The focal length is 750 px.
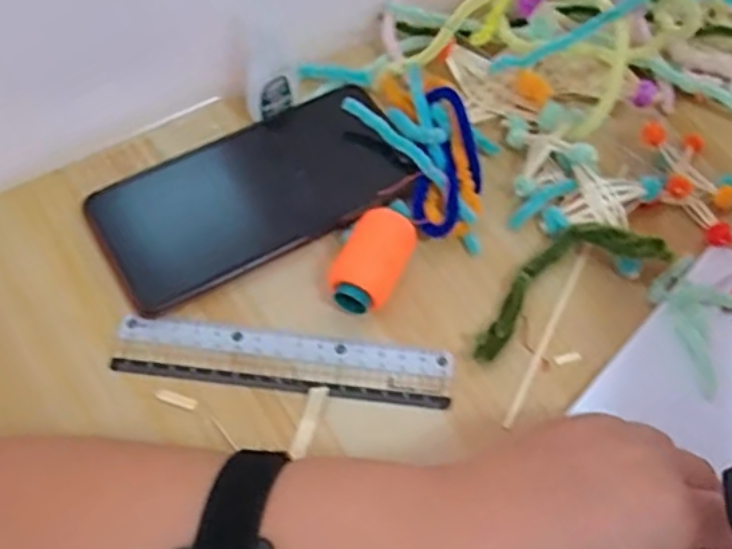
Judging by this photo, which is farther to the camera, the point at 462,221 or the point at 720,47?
the point at 720,47

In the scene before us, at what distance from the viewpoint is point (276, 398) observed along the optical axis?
34.7 centimetres

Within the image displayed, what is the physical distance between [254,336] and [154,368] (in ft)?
0.157

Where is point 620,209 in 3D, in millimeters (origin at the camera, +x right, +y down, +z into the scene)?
(133, -34, 385)

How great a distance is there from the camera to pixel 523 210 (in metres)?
0.398

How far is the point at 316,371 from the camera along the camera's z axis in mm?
355

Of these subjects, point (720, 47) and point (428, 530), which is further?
point (720, 47)

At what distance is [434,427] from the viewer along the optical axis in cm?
34.6

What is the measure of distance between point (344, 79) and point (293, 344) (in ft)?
0.532

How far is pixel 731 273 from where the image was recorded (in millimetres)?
385

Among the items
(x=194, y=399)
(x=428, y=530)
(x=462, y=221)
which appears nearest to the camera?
(x=428, y=530)

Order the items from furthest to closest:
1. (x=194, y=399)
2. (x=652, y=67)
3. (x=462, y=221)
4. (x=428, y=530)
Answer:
(x=652, y=67)
(x=462, y=221)
(x=194, y=399)
(x=428, y=530)

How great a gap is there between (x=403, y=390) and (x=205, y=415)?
0.301ft

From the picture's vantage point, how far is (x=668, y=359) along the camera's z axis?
358 mm

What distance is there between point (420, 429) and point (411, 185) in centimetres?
12.8

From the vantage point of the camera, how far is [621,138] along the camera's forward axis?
433 millimetres

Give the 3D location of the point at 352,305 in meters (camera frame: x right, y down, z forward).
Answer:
(-0.006, 0.015, 0.358)

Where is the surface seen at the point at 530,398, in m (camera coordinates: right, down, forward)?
(0.079, 0.059, 0.353)

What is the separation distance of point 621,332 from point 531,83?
0.148m

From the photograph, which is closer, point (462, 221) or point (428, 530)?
point (428, 530)

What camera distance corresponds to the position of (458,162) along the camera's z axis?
0.394 metres

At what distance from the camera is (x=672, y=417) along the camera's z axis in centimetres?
34.6

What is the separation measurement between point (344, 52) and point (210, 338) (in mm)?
205
